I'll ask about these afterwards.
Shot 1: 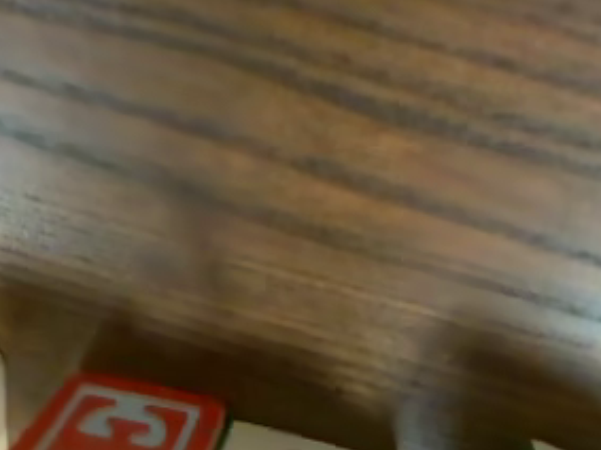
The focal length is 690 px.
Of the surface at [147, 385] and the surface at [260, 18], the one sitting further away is the surface at [147, 385].
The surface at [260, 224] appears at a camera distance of 110 millimetres.
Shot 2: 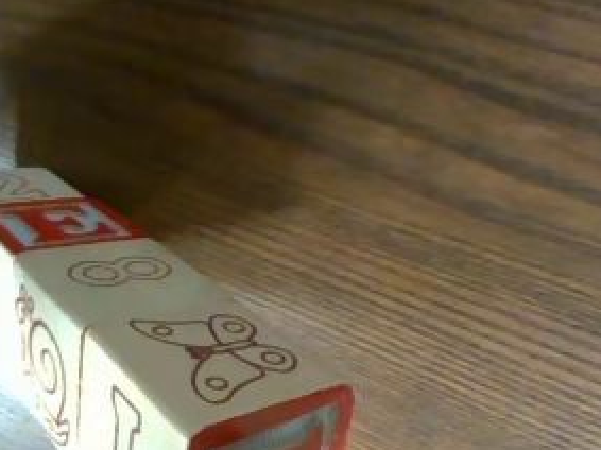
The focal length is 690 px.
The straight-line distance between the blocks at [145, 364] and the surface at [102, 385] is 8 millimetres.
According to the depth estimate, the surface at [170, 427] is 85 millimetres from the camera.
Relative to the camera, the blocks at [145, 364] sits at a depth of 96 millimetres.
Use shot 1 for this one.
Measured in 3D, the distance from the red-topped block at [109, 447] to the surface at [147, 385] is 17 millimetres.
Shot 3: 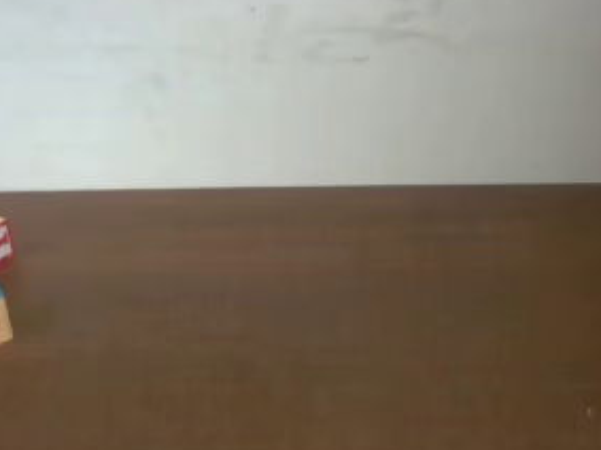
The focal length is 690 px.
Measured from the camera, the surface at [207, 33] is 582 millimetres away.
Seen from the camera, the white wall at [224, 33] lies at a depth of 583 millimetres.
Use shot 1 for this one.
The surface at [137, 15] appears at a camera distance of 102 millimetres.
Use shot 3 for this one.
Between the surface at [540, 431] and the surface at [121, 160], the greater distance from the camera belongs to the surface at [121, 160].
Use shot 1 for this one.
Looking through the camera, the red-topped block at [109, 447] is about 107 millimetres away.
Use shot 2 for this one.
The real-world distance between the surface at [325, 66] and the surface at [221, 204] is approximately 40 millimetres.
